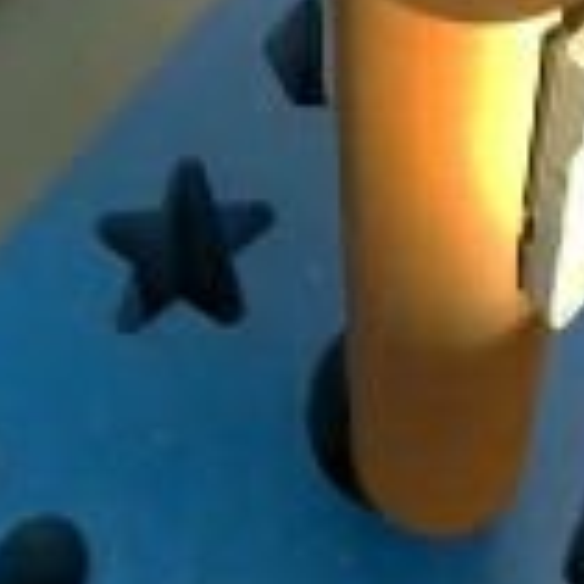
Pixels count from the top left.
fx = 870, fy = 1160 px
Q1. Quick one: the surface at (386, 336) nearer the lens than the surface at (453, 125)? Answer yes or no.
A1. No.

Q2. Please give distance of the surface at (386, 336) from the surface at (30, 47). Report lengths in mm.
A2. 246

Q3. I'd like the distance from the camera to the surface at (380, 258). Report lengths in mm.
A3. 136

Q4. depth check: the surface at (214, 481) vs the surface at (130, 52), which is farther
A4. surface at (130, 52)

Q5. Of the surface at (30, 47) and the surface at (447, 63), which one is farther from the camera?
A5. surface at (30, 47)

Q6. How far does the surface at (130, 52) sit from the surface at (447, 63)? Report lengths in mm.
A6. 254

